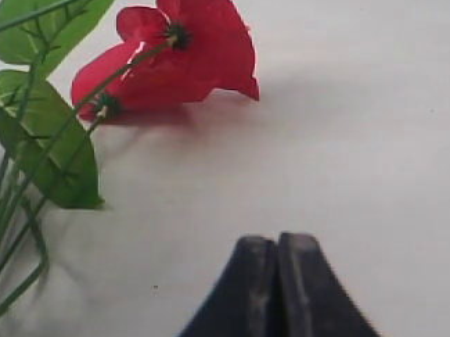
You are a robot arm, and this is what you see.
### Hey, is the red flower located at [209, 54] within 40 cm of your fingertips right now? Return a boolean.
true

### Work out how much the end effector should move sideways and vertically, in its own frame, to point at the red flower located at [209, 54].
4.0 cm to the left, then 4.6 cm down

